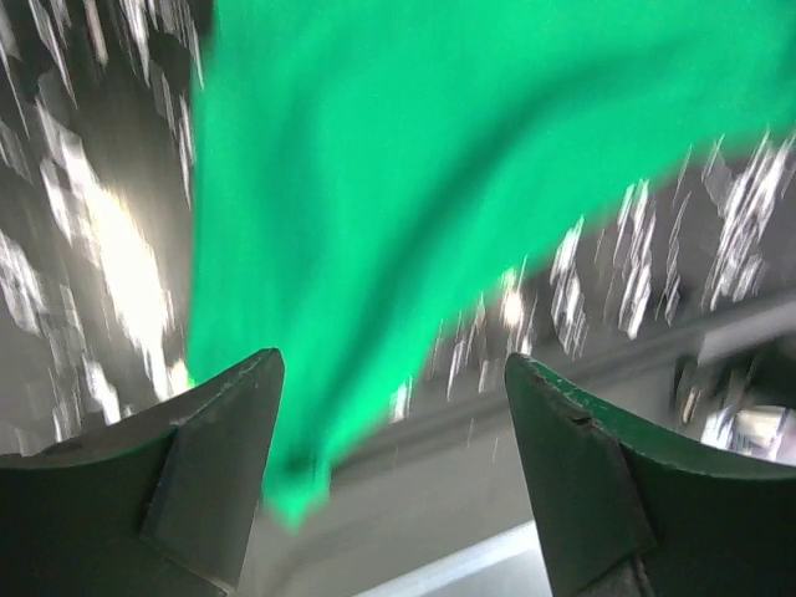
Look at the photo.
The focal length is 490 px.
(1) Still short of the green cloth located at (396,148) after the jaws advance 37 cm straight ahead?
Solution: No.
